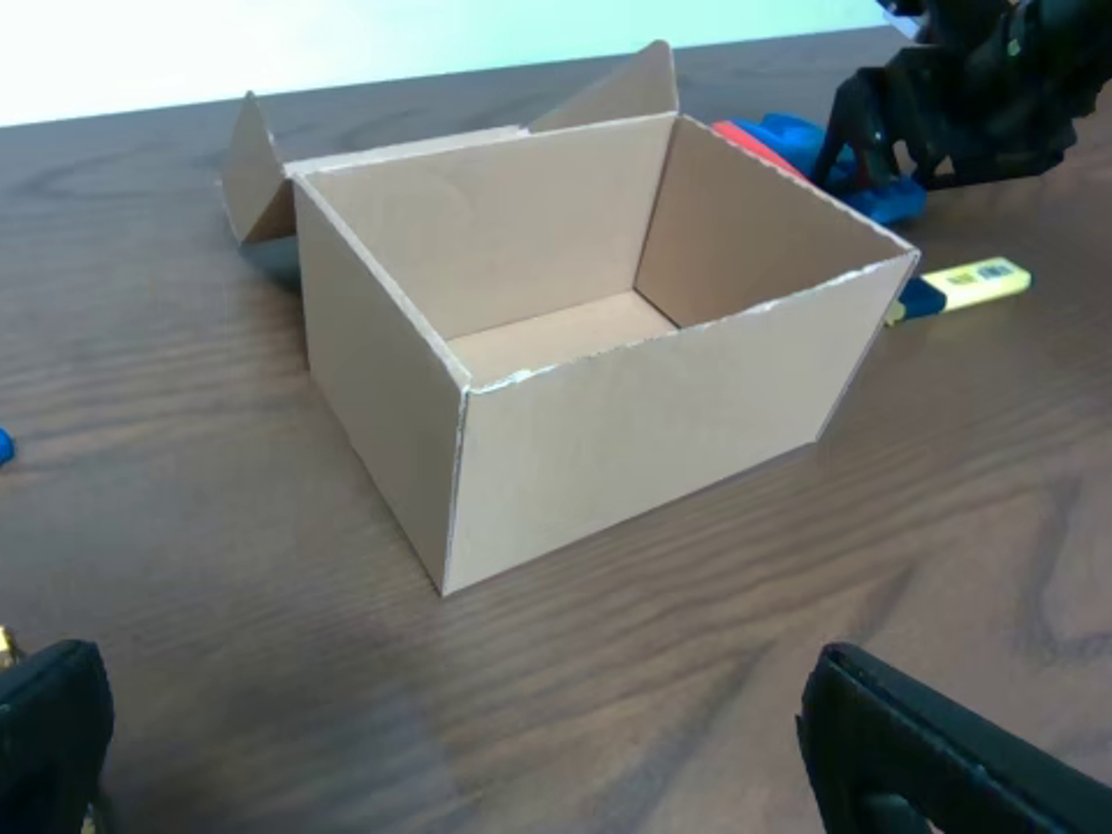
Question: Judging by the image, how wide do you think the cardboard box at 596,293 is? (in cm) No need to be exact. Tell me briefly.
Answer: Looks like 21 cm.

